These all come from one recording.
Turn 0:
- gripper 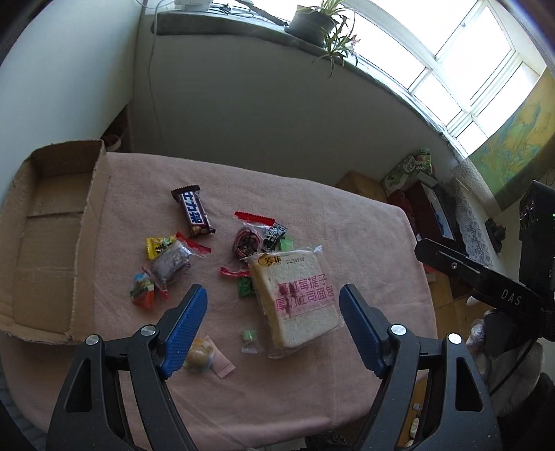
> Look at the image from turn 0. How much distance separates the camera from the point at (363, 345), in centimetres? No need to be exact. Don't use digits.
Eight centimetres.
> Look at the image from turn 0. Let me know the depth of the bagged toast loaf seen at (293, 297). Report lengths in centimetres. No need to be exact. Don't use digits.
Twenty-two centimetres.
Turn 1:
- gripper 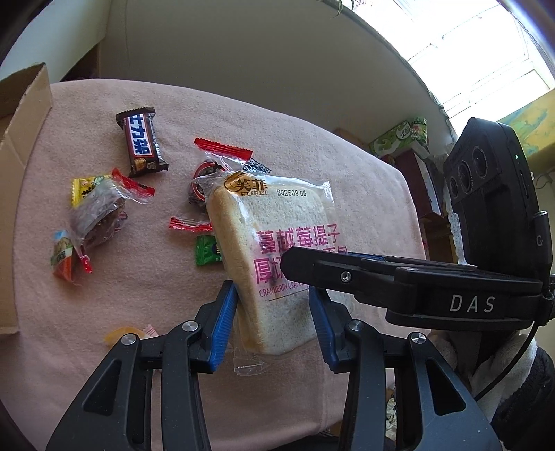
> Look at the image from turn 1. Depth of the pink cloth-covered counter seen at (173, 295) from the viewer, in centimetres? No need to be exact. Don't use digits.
Fifteen centimetres.
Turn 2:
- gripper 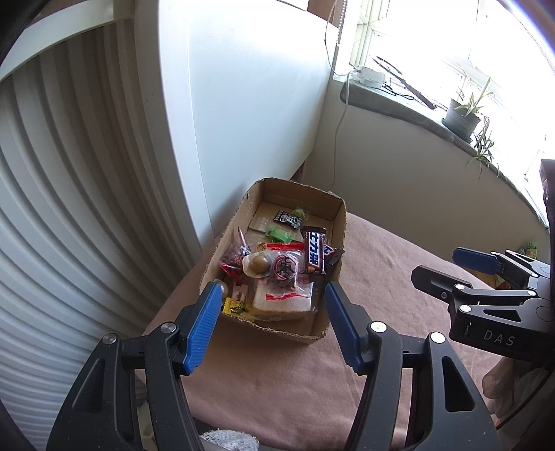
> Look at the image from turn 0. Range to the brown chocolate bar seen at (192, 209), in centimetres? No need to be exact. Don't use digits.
Twenty-five centimetres.
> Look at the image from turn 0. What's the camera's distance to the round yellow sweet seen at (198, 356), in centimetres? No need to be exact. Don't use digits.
Eighteen centimetres.
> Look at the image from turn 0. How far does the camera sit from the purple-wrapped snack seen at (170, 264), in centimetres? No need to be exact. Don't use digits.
Twenty centimetres.
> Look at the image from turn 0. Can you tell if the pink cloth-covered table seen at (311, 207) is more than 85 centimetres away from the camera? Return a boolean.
False
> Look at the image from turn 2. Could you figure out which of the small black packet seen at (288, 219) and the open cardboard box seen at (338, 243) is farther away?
The small black packet.
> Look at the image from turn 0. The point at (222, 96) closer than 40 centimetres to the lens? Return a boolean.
False
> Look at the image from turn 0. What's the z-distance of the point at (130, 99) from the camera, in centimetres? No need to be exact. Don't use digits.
Fifty-one centimetres.
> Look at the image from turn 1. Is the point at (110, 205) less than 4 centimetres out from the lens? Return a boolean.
False
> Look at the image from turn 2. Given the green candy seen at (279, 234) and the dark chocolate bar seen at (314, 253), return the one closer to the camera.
The dark chocolate bar.
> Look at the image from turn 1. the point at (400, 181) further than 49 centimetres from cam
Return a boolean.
False
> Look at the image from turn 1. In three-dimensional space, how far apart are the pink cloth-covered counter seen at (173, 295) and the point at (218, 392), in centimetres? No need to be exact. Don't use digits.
Nine centimetres.
